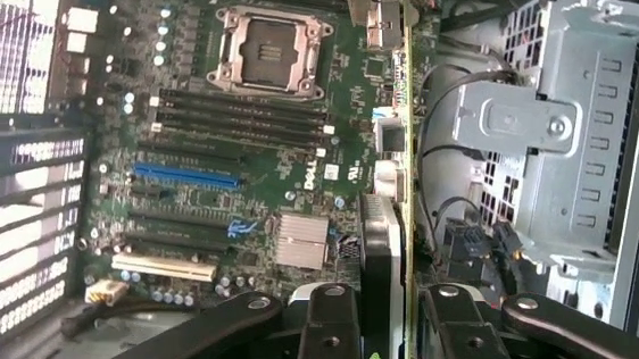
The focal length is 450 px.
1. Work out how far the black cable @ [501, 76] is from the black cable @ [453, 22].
9.5 centimetres
